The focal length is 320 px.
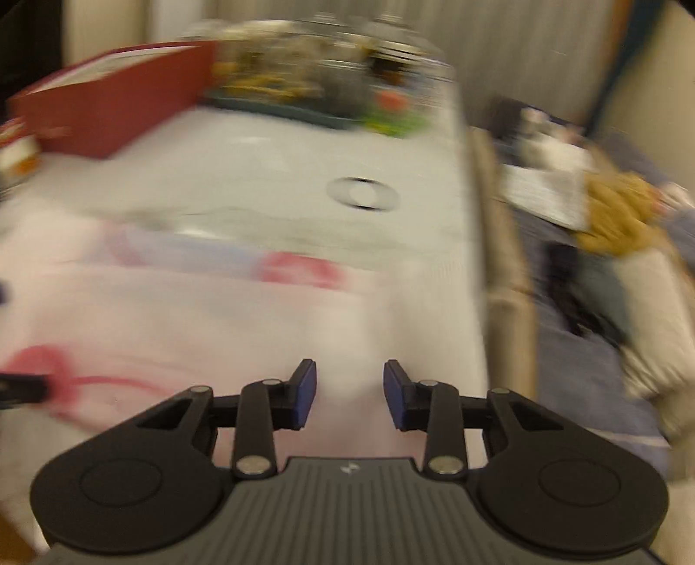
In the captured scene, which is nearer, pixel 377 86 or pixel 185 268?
pixel 185 268

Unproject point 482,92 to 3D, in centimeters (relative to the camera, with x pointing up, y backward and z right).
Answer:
(167.4, -200.4, 106.1)

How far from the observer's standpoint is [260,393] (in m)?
0.090

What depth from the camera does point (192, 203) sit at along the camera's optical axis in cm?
23.3

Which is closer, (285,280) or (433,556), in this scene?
(433,556)

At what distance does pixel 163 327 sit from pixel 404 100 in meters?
0.393

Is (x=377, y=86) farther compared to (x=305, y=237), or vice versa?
(x=377, y=86)

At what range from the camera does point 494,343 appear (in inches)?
25.97

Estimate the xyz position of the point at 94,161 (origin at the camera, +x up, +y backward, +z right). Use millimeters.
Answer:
(163, -257, -293)

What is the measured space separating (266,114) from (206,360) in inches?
14.26

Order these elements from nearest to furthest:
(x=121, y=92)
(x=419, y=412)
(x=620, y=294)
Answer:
(x=419, y=412) → (x=121, y=92) → (x=620, y=294)

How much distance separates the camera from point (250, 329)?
16.4 cm

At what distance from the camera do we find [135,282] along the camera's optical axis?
176 mm

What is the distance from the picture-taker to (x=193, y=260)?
19.1cm

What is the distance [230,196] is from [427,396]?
224 mm

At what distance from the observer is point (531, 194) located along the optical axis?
100.5 centimetres

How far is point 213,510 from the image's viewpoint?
0.140 ft

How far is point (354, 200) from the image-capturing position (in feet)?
0.880

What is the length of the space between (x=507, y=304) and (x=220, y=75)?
731 millimetres

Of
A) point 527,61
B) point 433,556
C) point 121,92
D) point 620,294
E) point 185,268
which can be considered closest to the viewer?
point 433,556

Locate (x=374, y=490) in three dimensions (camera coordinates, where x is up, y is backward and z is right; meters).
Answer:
(-0.034, -0.051, 0.005)

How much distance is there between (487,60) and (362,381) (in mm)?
2863

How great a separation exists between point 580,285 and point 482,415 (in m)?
0.875
